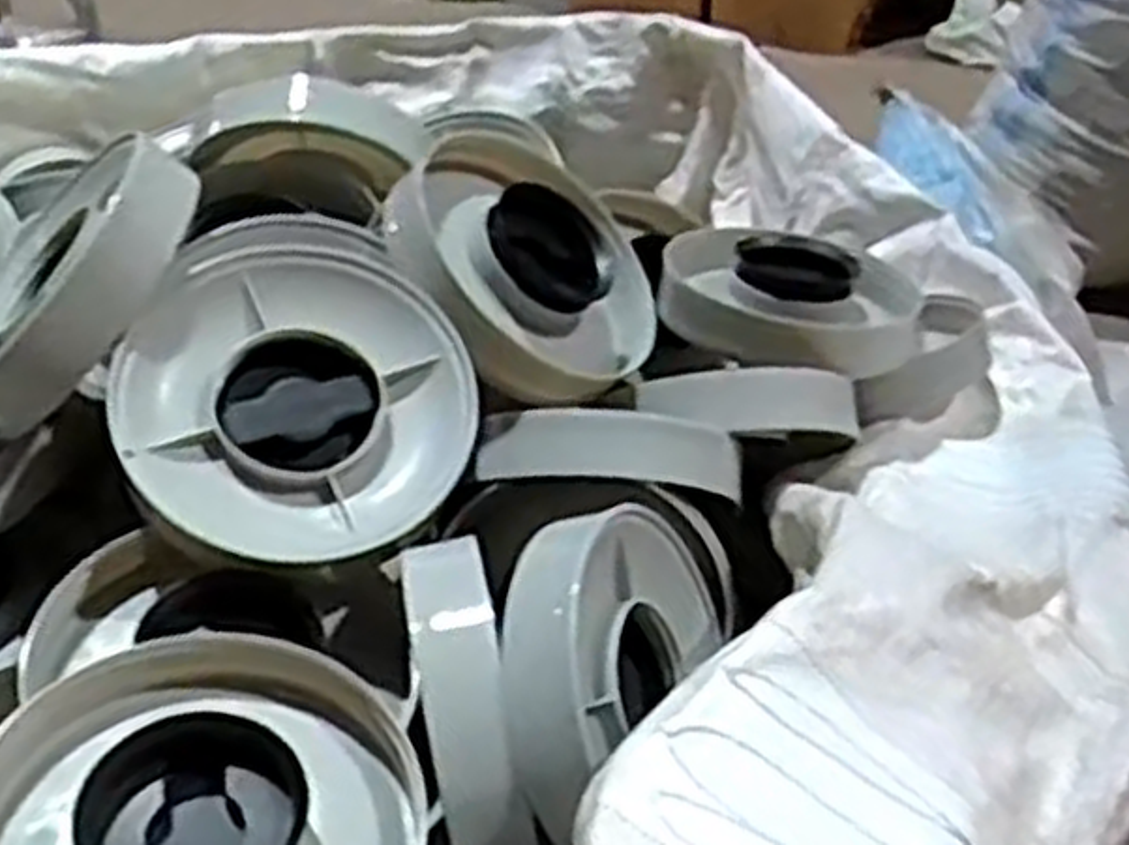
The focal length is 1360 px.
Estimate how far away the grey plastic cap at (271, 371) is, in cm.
62.6
